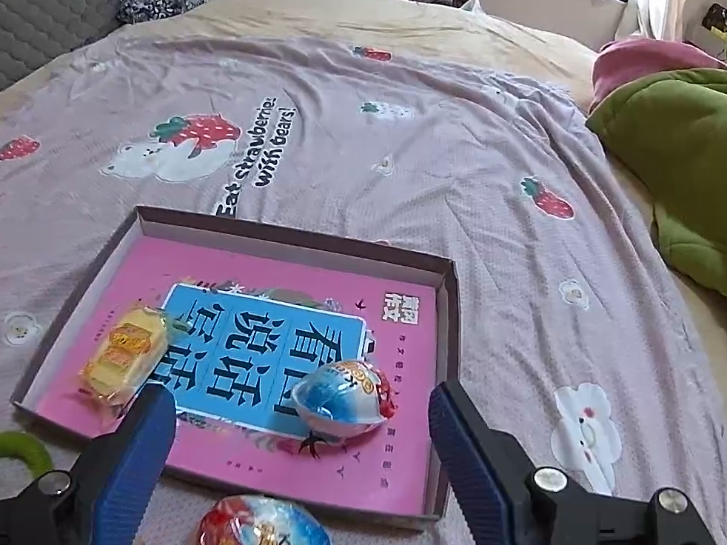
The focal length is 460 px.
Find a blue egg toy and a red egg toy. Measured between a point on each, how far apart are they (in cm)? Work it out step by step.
Blue egg toy: pixel (343, 395), depth ≈ 26.1 cm
Red egg toy: pixel (262, 543), depth ≈ 20.1 cm
Gap across the image ≈ 7.8 cm
Depth gap = 26.1 - 20.1 = 6.0 cm
Distance = √(gap across the image² + depth gap²) = √(7.8² + 6.0²) = 9.8 cm
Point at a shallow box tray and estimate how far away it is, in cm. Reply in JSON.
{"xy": [447, 317], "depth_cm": 35.6}
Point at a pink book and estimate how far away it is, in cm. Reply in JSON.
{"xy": [236, 272], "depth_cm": 39.9}
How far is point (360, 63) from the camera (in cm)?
73.6
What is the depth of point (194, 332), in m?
0.354
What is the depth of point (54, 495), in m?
0.071
